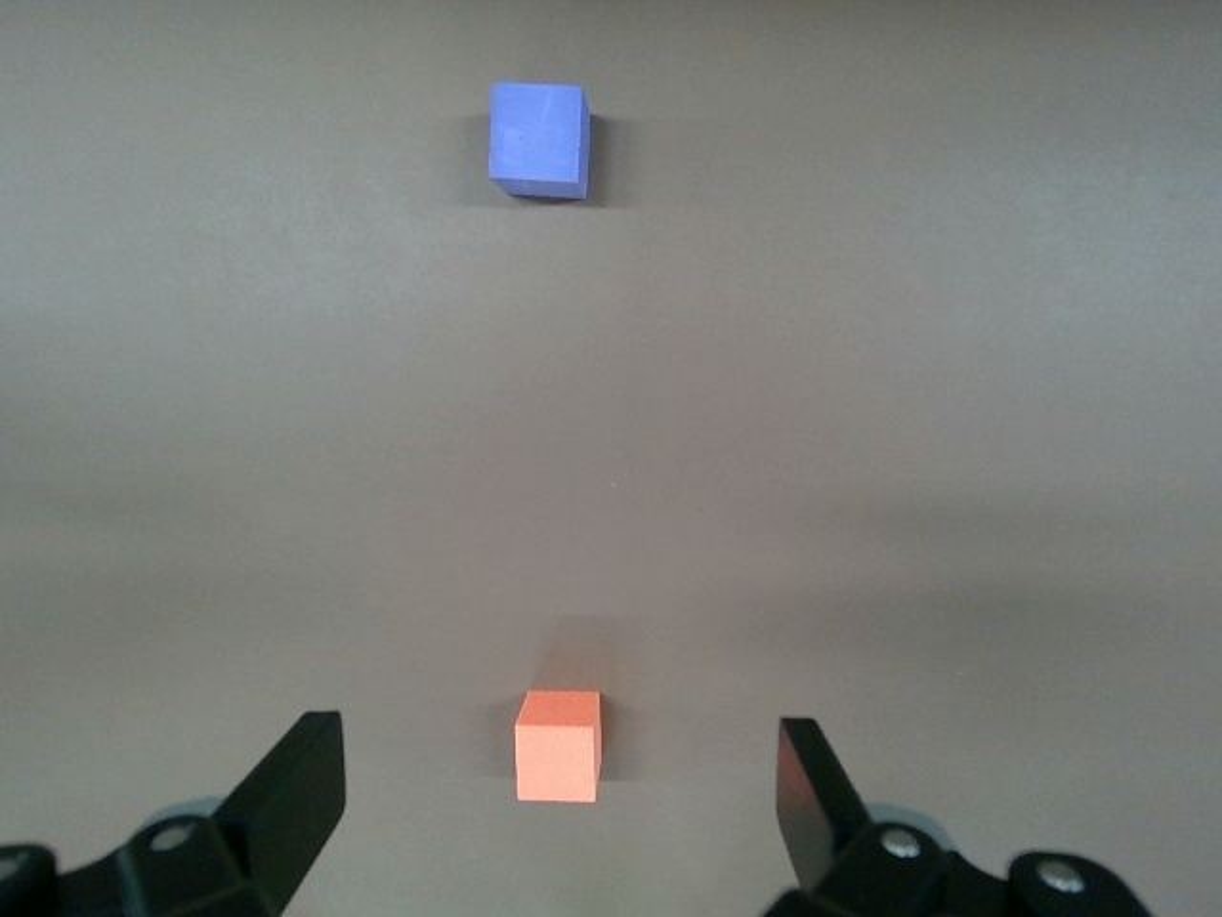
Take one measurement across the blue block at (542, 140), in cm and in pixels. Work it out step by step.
Real span ≈ 6.4 cm
Endpoints: (492, 139), (589, 142)
Apparent span = √((589 − 492)² + (142 − 139)²) = 97 px
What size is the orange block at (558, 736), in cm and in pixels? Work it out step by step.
Real span ≈ 8.2 cm
Endpoints: (558, 692), (558, 801)
Apparent span = 801 − 692 = 109 px
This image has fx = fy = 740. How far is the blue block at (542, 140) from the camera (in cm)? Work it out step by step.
Depth = focal length × real span ÷ apparent span = 740 × 6.4 ÷ 97 = 48.8 cm
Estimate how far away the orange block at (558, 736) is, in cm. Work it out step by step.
Depth = focal length × real span ÷ apparent span = 740 × 8.2 ÷ 109 = 55.7 cm
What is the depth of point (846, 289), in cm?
54.8
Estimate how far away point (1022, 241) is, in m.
0.54
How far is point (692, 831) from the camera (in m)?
0.63
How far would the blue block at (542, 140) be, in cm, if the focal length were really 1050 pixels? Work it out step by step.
Depth = focal length × real span ÷ apparent span = 1050 × 6.4 ÷ 97 = 69.3 cm
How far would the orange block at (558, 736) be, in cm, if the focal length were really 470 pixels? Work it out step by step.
Depth = focal length × real span ÷ apparent span = 470 × 8.2 ÷ 109 = 35.4 cm
